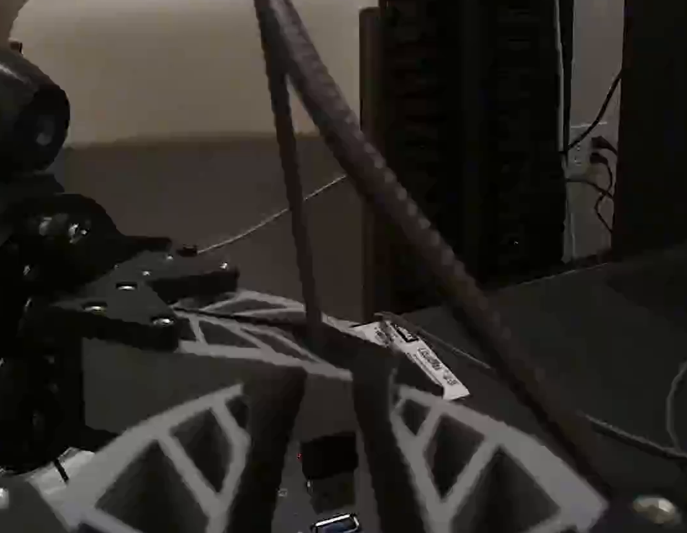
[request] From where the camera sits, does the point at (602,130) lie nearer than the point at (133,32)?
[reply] No.
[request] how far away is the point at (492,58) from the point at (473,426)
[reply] 102.2 centimeters.
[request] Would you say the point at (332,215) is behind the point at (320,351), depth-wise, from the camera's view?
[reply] Yes.
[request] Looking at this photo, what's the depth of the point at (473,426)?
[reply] 9.5 centimeters.
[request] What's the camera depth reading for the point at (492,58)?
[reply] 101.9 centimeters.
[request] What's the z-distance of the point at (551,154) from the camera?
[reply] 114.5 centimeters.
